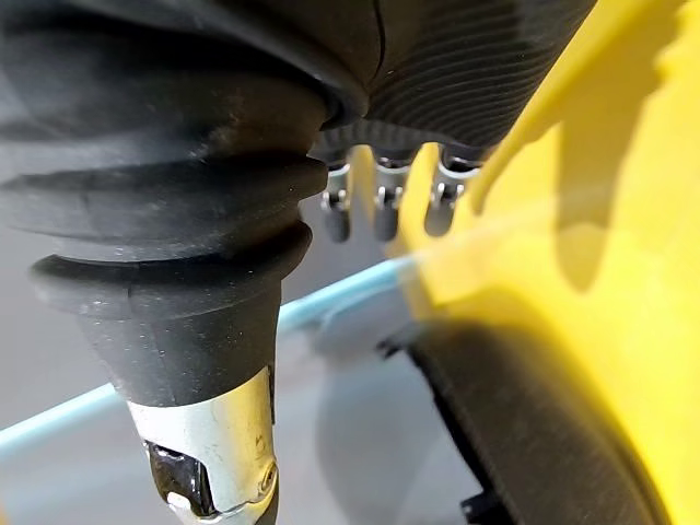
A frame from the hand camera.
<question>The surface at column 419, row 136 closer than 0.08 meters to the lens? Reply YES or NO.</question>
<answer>NO.</answer>
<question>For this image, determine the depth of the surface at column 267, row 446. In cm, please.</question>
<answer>10.9 centimeters from the camera.</answer>
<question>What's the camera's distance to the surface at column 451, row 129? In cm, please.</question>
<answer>Roughly 9.8 centimeters.</answer>
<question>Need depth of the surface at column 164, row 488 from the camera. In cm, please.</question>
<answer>Estimated at 10.3 centimeters.</answer>
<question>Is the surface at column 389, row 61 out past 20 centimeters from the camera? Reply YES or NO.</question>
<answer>NO.</answer>
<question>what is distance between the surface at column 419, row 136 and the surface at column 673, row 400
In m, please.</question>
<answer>I get 0.177 meters.</answer>
